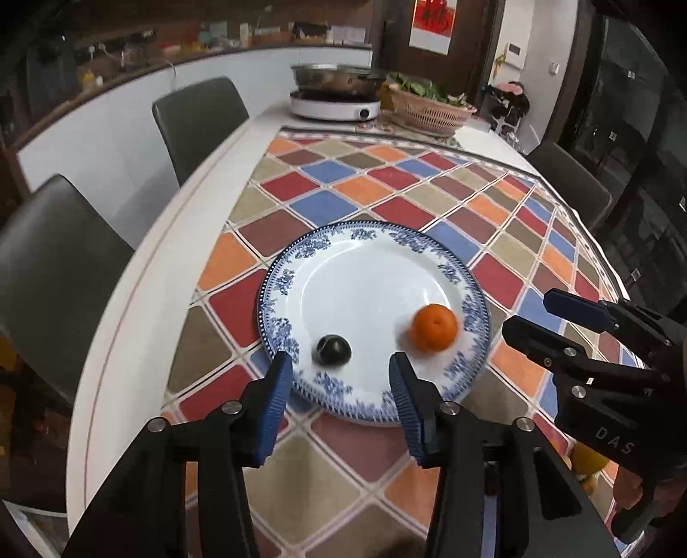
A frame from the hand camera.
<question>If a sorter got both items wrong, which would it have put in the 'small' bin: the plate at pixel (354, 280) or the small dark plum at pixel (332, 349)?</question>
<answer>The plate</answer>
<question>If told to leave out the narrower object, which of the small dark plum at pixel (332, 349) or the plate at pixel (354, 280) would you keep?</question>
<answer>The plate</answer>
